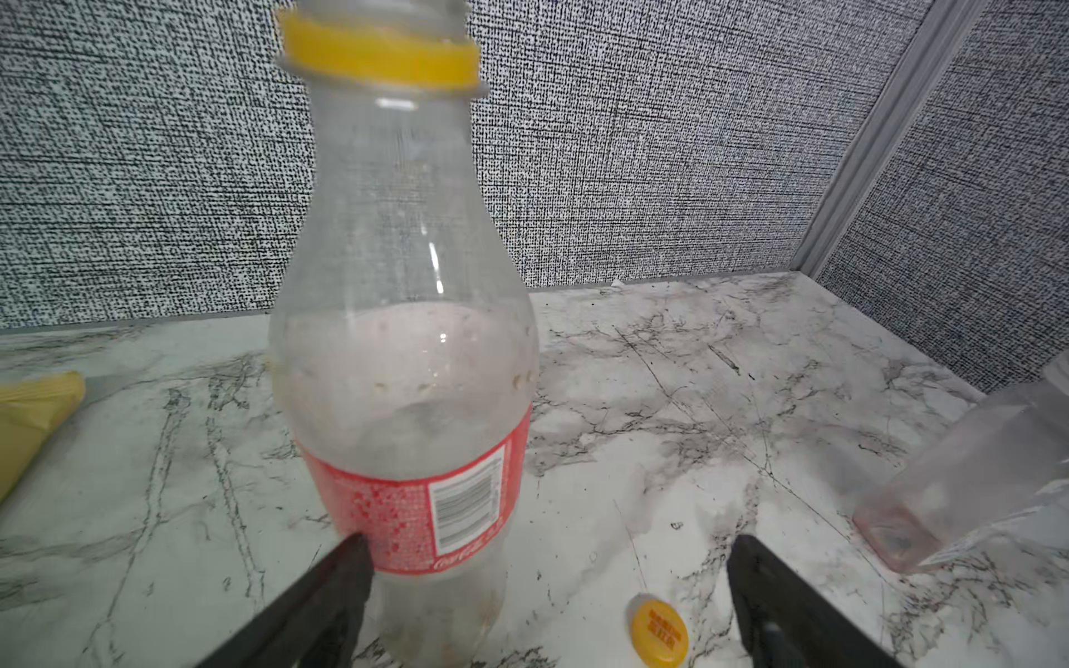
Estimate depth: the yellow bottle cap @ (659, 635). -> roughly 0.198 metres
